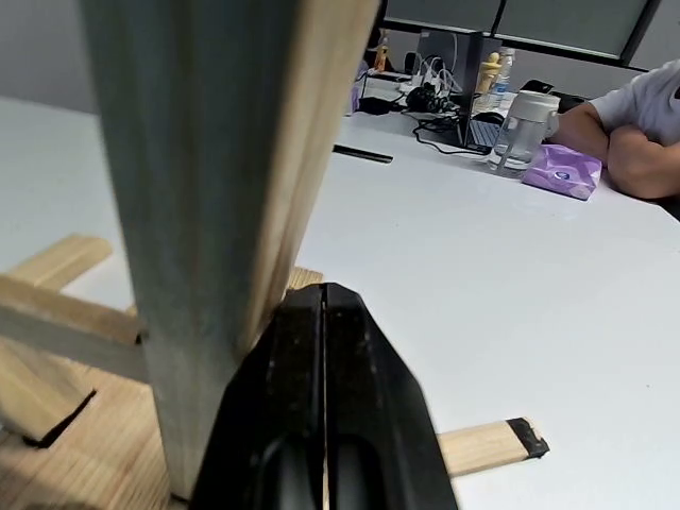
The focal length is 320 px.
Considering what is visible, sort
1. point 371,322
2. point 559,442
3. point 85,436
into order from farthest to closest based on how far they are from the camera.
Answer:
point 559,442, point 85,436, point 371,322

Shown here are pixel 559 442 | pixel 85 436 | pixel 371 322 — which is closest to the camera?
pixel 371 322

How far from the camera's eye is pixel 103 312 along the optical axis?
0.298 ft

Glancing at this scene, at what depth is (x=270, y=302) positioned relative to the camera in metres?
0.075

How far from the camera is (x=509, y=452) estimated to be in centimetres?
21.8

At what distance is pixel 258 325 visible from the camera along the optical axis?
0.245 ft

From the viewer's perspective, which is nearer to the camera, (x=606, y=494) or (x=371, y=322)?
(x=371, y=322)

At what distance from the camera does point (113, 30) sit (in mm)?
44

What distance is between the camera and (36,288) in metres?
0.093

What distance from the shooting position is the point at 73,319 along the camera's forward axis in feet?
0.286

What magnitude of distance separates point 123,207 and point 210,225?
19 millimetres

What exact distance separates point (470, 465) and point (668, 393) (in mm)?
217

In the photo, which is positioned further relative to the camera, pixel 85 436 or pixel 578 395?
pixel 578 395

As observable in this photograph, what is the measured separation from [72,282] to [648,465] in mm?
471

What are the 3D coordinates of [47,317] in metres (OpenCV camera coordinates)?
(-0.077, 0.012, 0.087)

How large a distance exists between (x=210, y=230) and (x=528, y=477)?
0.253 metres

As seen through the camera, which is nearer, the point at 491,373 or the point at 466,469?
the point at 466,469

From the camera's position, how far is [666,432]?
24.6 cm

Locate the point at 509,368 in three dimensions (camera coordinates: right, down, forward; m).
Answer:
(0.151, 0.081, 0.277)

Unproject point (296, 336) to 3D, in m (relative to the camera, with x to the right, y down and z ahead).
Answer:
(-0.008, 0.014, 0.071)

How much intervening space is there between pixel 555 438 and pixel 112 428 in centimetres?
29.0

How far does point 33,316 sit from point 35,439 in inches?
5.26

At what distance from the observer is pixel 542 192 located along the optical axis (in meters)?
0.609
